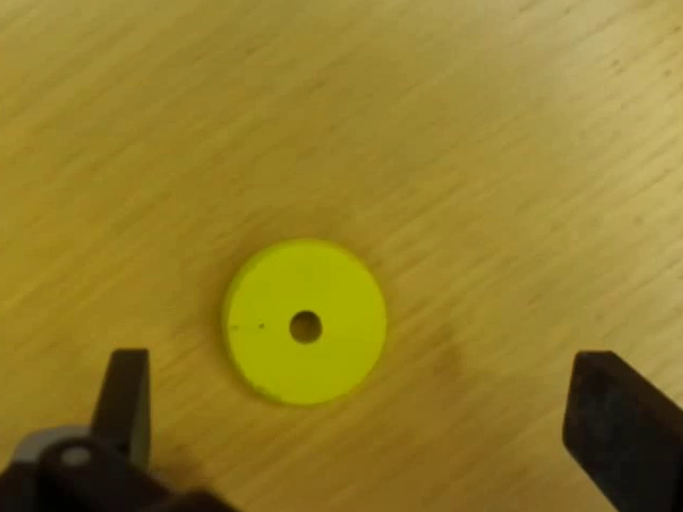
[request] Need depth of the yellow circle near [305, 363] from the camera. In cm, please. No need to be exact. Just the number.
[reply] 18
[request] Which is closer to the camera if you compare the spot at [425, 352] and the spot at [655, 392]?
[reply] spot at [655, 392]
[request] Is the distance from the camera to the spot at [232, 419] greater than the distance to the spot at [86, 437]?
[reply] yep
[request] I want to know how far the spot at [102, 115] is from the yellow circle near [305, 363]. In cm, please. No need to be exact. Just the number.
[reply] 7
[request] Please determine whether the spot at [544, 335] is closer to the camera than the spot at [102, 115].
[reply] nope
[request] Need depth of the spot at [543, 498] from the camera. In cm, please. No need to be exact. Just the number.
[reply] 20
